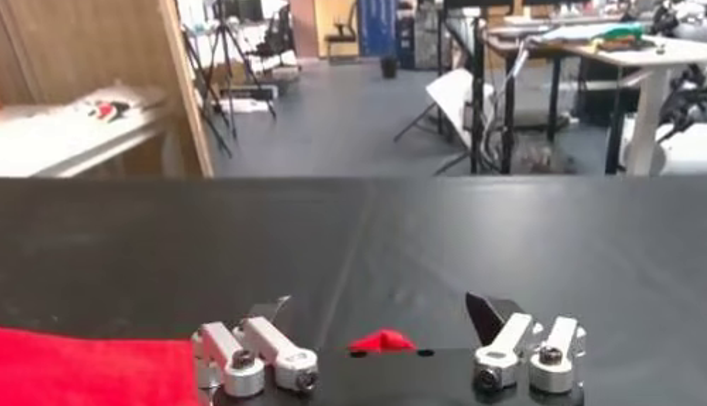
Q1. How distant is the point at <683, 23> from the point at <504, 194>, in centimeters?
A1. approx. 219.1 cm

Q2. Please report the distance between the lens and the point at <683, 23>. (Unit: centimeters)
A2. approx. 207.0 cm

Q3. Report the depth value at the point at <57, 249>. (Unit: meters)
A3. approx. 0.492 m

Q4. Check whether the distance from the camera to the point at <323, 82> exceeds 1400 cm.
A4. no

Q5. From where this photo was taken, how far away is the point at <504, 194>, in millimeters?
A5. approx. 529 mm

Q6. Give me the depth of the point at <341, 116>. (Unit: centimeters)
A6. approx. 422.4 cm

